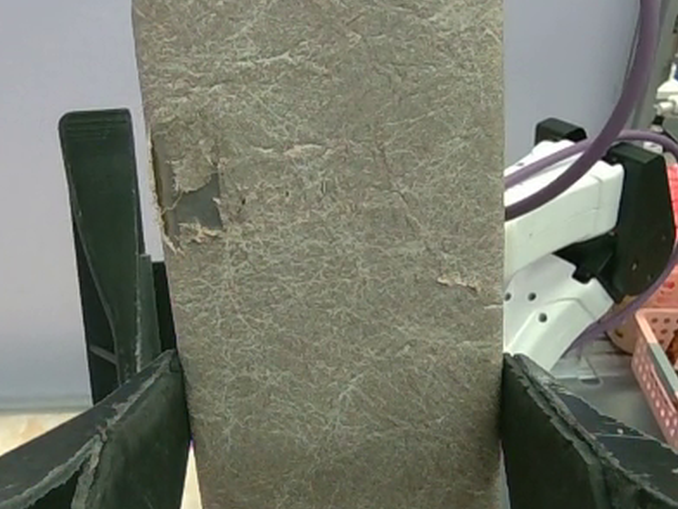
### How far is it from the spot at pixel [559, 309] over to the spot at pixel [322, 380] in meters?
Somewhere around 0.392 meters.

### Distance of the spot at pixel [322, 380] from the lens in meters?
0.131 meters.

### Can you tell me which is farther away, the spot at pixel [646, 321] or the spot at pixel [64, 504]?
The spot at pixel [646, 321] is further away.

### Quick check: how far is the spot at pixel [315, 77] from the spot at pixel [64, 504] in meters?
About 0.076 meters, straight-line.

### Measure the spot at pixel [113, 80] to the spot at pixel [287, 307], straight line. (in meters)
Around 0.603 meters.

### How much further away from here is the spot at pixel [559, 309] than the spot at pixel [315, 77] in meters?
Depth difference is 0.371 meters.

